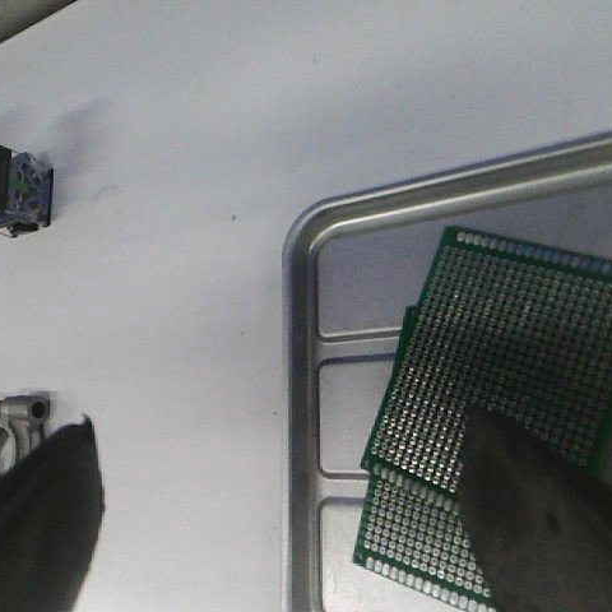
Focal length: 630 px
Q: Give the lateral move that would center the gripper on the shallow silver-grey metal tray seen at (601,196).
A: right by 9.2 cm
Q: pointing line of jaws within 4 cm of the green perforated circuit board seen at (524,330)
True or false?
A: false
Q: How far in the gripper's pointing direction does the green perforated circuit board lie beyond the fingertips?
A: 7.1 cm
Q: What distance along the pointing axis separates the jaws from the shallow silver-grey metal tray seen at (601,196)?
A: 8.2 cm
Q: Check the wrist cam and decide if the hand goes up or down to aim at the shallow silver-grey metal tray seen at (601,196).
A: up
